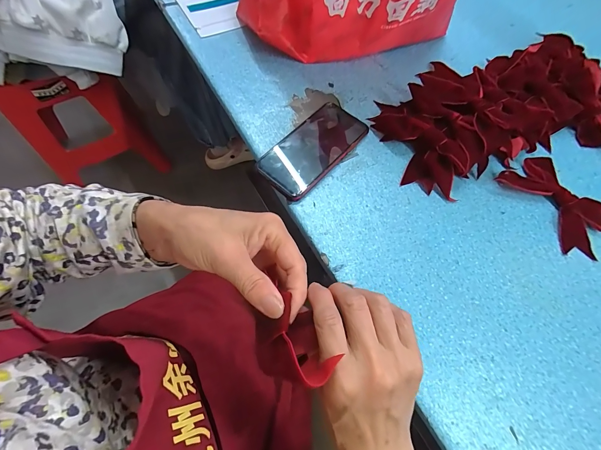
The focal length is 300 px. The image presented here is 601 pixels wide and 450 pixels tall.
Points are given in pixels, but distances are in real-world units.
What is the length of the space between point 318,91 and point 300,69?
5.2 centimetres

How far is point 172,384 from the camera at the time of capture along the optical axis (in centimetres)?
27.8

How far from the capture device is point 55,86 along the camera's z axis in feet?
2.550

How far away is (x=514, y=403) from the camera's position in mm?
282

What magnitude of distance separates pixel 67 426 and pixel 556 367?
42.0cm

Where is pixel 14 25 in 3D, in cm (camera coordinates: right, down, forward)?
(-53.2, -37.2, 55.2)

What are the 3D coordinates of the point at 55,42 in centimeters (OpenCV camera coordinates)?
(-48.4, -36.1, 58.5)

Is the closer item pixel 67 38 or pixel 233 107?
pixel 233 107

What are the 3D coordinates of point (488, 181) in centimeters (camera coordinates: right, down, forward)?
(24.8, -5.7, 39.2)

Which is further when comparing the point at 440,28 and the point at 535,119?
the point at 440,28

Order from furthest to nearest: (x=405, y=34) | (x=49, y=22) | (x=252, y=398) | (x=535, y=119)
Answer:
1. (x=49, y=22)
2. (x=405, y=34)
3. (x=535, y=119)
4. (x=252, y=398)

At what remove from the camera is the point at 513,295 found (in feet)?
1.076

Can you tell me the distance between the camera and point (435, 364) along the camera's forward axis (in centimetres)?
29.4

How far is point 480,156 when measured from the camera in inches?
14.50

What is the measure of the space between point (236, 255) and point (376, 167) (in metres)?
0.256

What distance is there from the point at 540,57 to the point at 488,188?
0.826 feet

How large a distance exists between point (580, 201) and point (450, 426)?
317 millimetres

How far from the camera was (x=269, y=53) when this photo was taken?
47.0 cm

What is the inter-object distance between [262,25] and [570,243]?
1.623 feet

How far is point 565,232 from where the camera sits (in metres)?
0.359

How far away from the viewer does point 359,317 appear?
201 mm

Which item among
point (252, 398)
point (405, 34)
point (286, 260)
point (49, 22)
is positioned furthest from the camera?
point (49, 22)

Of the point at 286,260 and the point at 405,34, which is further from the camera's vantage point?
the point at 405,34
